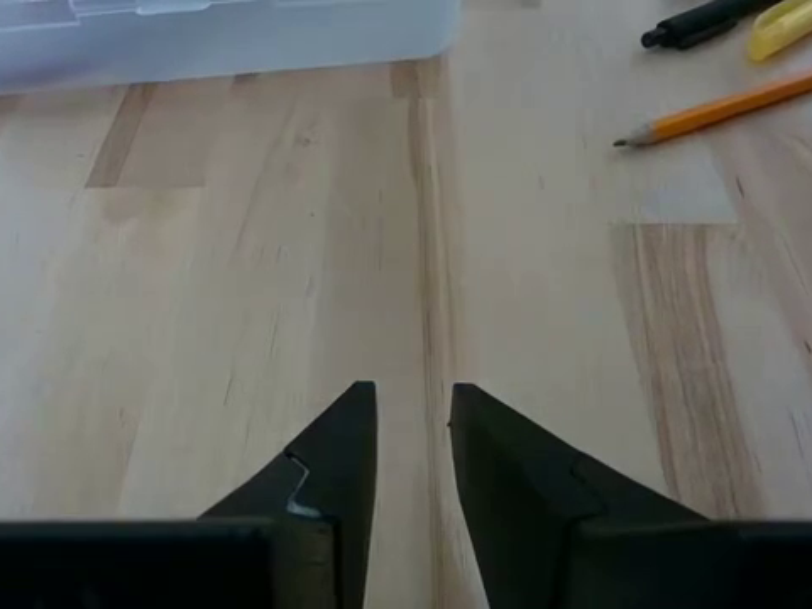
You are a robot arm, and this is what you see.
- the orange pencil axial distance ahead of gripper: 0.11 metres
- sideways and up-down fingertip shift to the orange pencil: right by 0.12 metres, up by 0.06 metres
